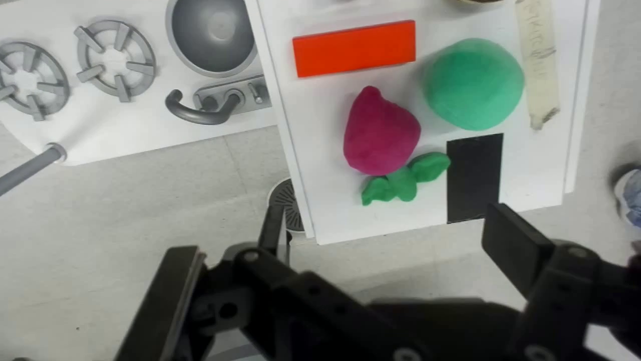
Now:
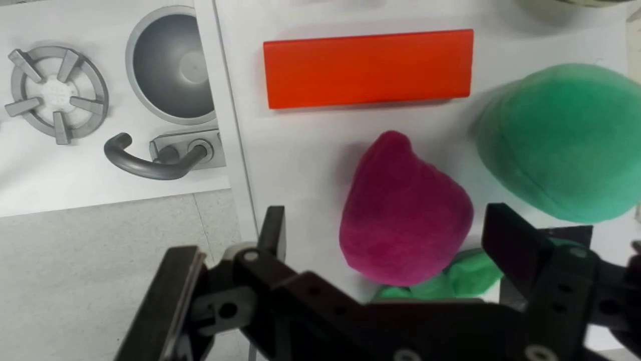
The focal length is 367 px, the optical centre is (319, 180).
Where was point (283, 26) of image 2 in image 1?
[303, 25]
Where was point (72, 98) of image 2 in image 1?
[128, 63]
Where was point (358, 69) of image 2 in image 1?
[348, 49]
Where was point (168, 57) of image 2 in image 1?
[198, 20]
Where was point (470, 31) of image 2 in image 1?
[414, 22]
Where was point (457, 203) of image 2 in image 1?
[410, 125]
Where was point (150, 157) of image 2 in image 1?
[195, 107]
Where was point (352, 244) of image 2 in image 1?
[350, 152]
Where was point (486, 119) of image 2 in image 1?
[424, 74]
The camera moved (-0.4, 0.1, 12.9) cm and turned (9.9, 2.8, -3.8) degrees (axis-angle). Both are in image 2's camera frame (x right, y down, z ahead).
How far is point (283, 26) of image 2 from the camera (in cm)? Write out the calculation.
In image 1: (303, 25)
Lens distortion: small
Without the rotation = (303, 25) rotated by (-9.9, -2.8, 3.8) degrees = (294, 94)
Disparity in y = 94 − 26 = 68 px
Pixels from centre = 94 − 180 = -86 px
Depth = (focal length × move down − pixels from centre × move ahead) / disparity = (367 × 0.1 − (-86) × 12.9) / 68 = (36.7 − (-1109.4)) / 68 = 1146.1 / 68 = 16.9 cm
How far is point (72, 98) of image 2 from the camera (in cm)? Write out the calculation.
In image 1: (128, 63)
Lens distortion: small
Without the rotation = (128, 63) rotated by (-9.9, -2.8, 3.8) degrees = (119, 115)
Disparity in x = 119 − 72 = 47 px
Pixels from centre = 119 − 319 = -200 px
Depth = (focal length × move right − pixels from centre × move ahead) / disparity = (367 × (-0.4) − (-200) × 12.9) / 47 = (-146.8 − (-2580)) / 47 = 2433.2 / 47 = 51.8 cm
